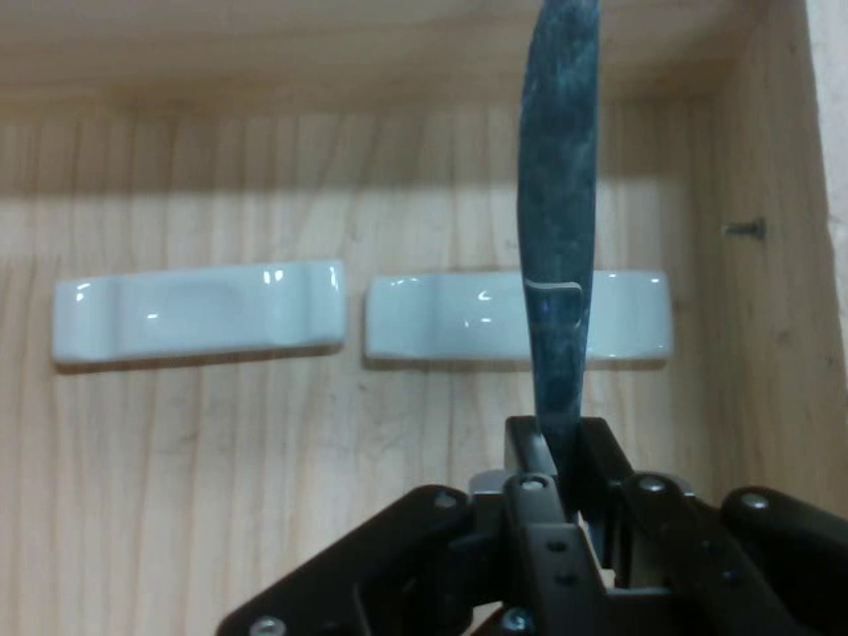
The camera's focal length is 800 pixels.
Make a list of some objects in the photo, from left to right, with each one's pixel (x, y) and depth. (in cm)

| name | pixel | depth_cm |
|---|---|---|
| white ceramic chopstick rest | [296, 304] | 30.8 |
| metal screw | [444, 500] | 13.4 |
| white ceramic chopstick rest | [463, 316] | 30.1 |
| metal screw | [530, 482] | 14.1 |
| metal screw | [651, 484] | 13.8 |
| metal screw | [755, 228] | 26.7 |
| metal screw | [757, 501] | 13.2 |

